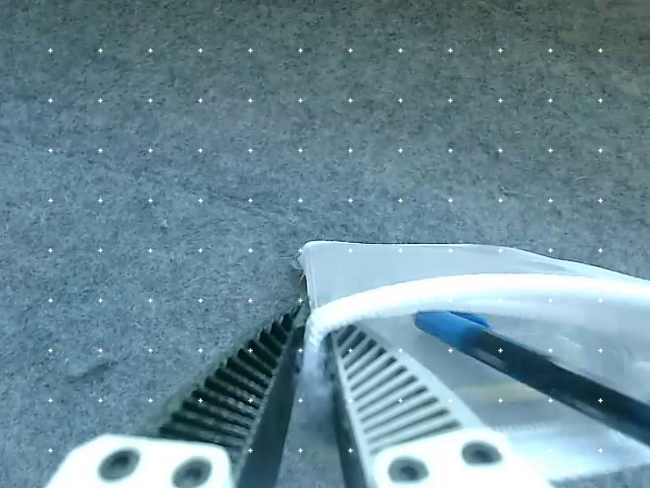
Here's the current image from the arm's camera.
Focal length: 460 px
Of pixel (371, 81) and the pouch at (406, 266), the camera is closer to the pouch at (406, 266).
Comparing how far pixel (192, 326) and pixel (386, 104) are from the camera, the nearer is pixel (192, 326).
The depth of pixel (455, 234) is 0.32 meters.
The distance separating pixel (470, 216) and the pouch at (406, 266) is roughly 0.07 meters.
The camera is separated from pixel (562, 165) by 0.34 meters.
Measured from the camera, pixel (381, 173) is 0.34 meters away.
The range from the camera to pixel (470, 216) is 0.32 meters.
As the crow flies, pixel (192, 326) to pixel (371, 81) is 0.23 meters.
